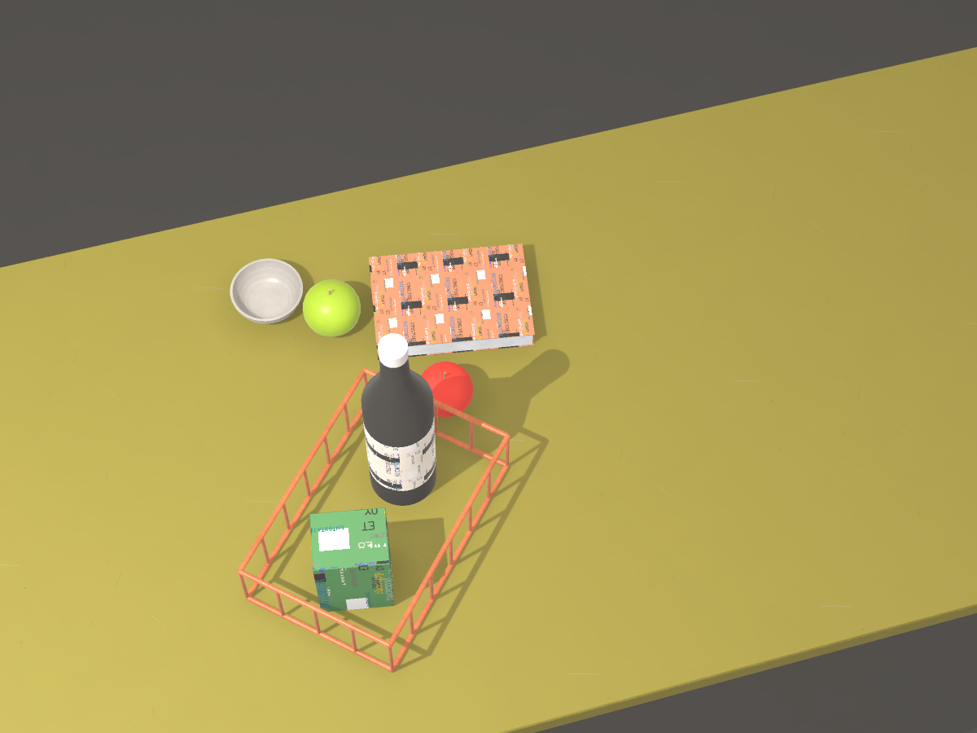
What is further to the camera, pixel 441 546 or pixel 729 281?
pixel 729 281

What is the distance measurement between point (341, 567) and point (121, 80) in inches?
59.05

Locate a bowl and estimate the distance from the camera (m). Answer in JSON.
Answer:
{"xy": [266, 291], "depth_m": 2.199}

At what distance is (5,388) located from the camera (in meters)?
2.137

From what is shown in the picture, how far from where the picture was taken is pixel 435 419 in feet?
6.802

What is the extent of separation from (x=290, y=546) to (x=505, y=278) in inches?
16.30

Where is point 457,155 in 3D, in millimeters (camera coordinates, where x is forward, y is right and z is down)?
(3069, -53, -355)

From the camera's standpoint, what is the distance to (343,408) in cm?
205.3

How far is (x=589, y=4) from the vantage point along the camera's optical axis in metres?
3.226

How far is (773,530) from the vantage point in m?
2.057

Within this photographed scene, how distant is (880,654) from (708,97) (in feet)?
3.342

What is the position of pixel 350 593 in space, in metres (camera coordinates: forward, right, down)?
(1.966, -0.148, 0.244)

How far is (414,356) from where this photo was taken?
2.161 m

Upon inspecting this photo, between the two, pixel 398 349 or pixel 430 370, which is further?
pixel 430 370

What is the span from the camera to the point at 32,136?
3.082 metres

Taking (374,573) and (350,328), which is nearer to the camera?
(374,573)

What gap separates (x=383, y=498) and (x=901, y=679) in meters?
0.961

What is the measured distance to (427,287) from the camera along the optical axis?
217.6 cm

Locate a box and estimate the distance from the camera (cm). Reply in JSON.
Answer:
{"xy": [352, 559], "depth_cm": 190.6}
